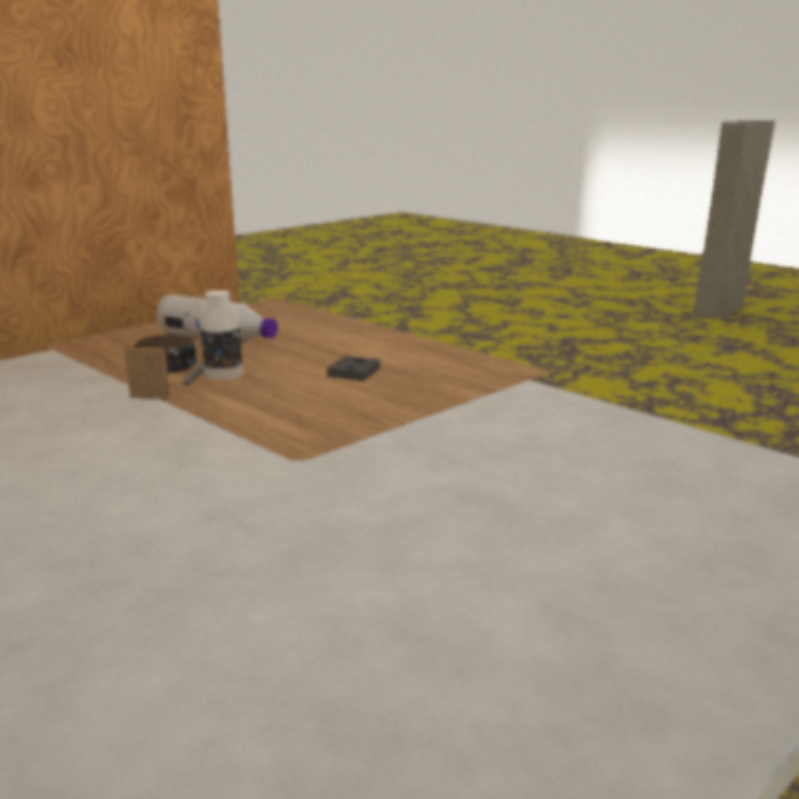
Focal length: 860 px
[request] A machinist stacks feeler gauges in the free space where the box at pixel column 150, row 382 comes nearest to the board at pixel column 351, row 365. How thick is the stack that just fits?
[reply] Approx. 21 cm
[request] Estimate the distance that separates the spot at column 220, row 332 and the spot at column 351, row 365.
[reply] Approx. 18 cm
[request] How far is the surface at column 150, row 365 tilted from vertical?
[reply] Approx. 1°
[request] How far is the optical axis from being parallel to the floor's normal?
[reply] Approx. 70°
